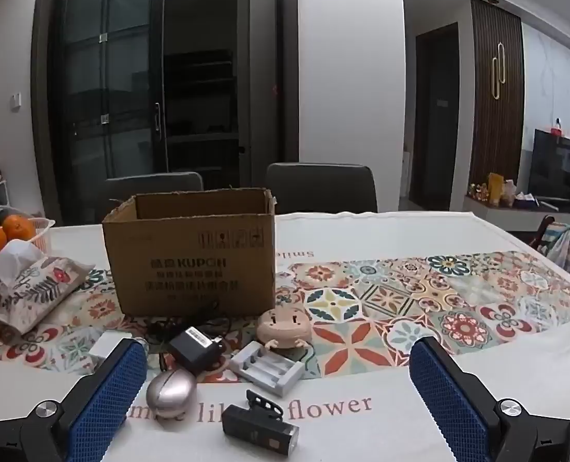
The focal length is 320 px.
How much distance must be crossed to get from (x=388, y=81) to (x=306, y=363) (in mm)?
1610

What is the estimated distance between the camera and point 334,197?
102.9cm

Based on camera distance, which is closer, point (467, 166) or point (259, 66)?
point (259, 66)

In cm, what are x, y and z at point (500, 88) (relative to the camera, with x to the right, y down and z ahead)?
(197.8, -134.4, 222.7)

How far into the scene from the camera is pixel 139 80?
149.2 centimetres

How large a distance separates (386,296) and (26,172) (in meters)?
2.051

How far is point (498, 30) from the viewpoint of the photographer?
79.21 inches

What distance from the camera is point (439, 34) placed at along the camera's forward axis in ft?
8.599

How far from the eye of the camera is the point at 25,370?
288 millimetres

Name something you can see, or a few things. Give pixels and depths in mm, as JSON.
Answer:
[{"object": "beige round toy", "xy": [285, 330], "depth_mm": 357}, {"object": "black bike light", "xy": [259, 428], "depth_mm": 238}, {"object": "white battery charger", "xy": [267, 369], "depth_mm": 334}, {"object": "black power adapter", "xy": [197, 348], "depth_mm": 333}, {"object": "open cardboard box", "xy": [192, 263], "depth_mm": 394}]

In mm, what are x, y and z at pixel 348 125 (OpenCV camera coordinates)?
(335, -559, 1595)

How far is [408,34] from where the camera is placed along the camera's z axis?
10.639 ft

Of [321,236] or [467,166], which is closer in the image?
[321,236]

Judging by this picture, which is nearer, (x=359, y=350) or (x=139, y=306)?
(x=359, y=350)

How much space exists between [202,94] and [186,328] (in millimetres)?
2638

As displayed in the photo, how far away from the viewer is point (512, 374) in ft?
0.977

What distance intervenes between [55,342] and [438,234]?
0.829 meters

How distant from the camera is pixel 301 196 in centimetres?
103.1
